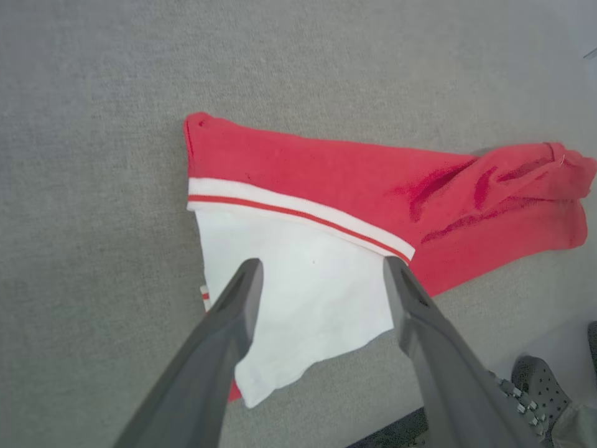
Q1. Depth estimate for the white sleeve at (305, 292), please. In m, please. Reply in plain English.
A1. The depth of the white sleeve at (305, 292) is 0.196 m.

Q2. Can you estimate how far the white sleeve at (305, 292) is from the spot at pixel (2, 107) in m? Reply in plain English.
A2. Taking depth into account, the spot at pixel (2, 107) and the white sleeve at (305, 292) are 0.210 m apart.

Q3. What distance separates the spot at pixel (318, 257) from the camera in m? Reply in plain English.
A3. The picture puts the spot at pixel (318, 257) at a depth of 0.203 m.

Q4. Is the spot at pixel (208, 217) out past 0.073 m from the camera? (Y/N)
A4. Y

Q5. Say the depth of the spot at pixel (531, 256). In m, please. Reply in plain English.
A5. The spot at pixel (531, 256) appears at a camera distance of 0.313 m.

